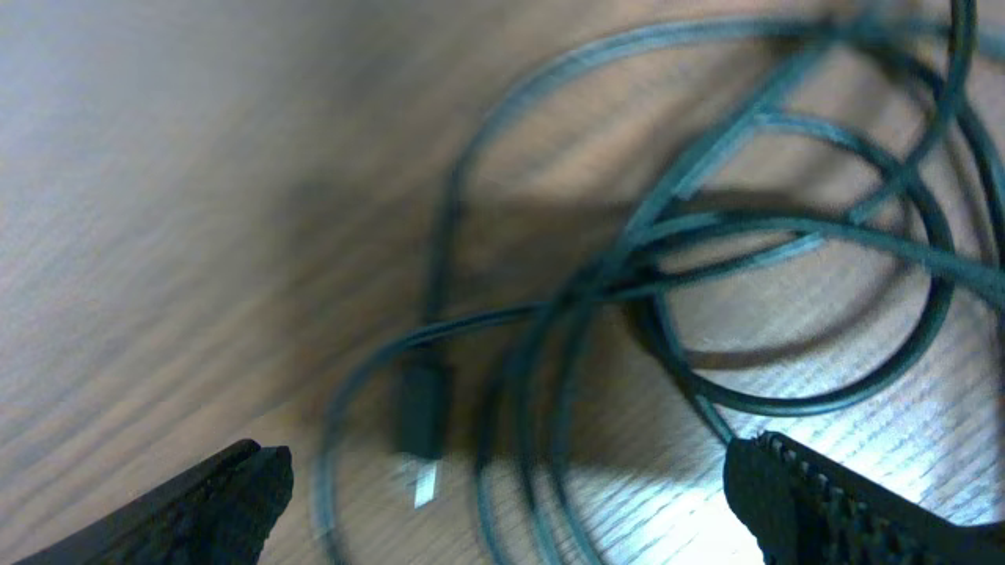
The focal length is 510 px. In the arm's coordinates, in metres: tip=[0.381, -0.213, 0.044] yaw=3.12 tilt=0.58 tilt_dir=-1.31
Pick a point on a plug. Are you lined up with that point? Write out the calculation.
Plug: pixel (424, 391)
Spot straight below the gripper: (535, 420)
Offset right in the picture ≈ -0.031 m
Offset up in the picture ≈ 0.007 m
Picture right, in the arm's axes = (cos(yaw), sin(yaw)) = (cos(3.12), sin(3.12)) = (-1.000, 0.022)
Picture up, in the arm's axes = (-sin(yaw), cos(yaw)) = (-0.022, -1.000)
Move = offset right · picture right + offset up · picture up = -0.031 · (-1.000, 0.022) + 0.007 · (-0.022, -1.000) = (0.031, -0.008) m
Goal = tip + move = (0.381, -0.213) + (0.031, -0.008) = (0.412, -0.221) m
Distance to move = √(0.031² + (-0.008)²) = 0.032 m
Lined up (within 0.02 m)? 0.032 ≥ 0.02, so no
